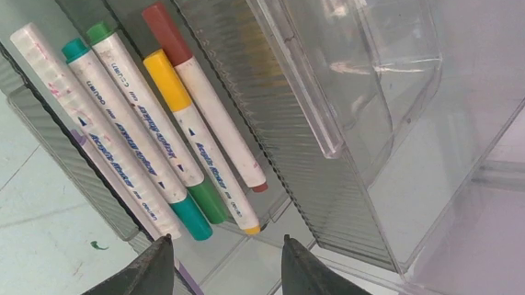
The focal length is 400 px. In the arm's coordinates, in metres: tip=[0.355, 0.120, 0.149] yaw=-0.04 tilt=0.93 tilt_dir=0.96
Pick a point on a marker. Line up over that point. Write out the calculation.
Marker: pixel (155, 16)
Where the gripper would land: (145, 214)
Error right in the picture ≈ 0.006 m
Error up in the picture ≈ 0.098 m
Picture right, in the arm's axes = (cos(yaw), sin(yaw)) = (cos(-0.04), sin(-0.04)) = (0.999, -0.040)
Picture up, in the arm's axes = (-sin(yaw), cos(yaw)) = (0.040, 0.999)
Move = error right * picture right + error up * picture up = 0.006 * (0.999, -0.040) + 0.098 * (0.040, 0.999) = (0.010, 0.098) m
Target = tip + move = (0.355, 0.120) + (0.010, 0.098) = (0.365, 0.218) m
Length of the move = sqrt(0.010^2 + 0.098^2) = 0.099 m
Lined up before moving (within 0.02 m)? 0.099 >= 0.02, so no
